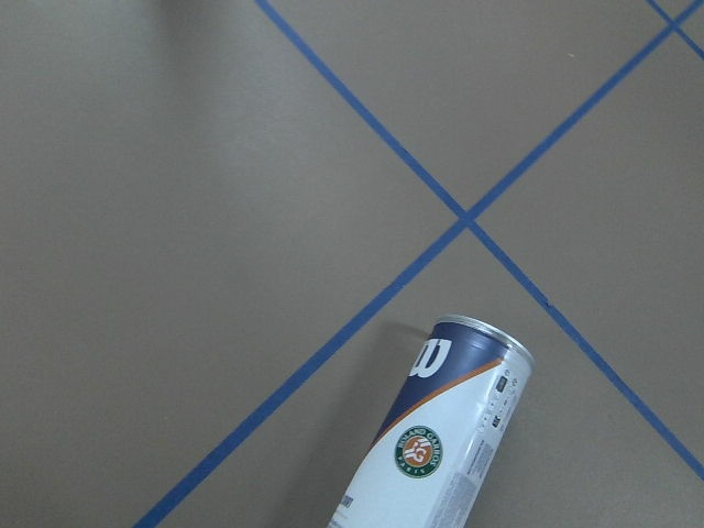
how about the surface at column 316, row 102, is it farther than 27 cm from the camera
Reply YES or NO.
YES
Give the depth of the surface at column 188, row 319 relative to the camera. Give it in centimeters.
36.7 cm
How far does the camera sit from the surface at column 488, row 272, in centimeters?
43.9 cm
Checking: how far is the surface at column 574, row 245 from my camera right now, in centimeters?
46.8 cm
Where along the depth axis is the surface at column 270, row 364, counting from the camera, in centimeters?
37.2 cm
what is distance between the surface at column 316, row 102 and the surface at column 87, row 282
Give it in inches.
9.2 in
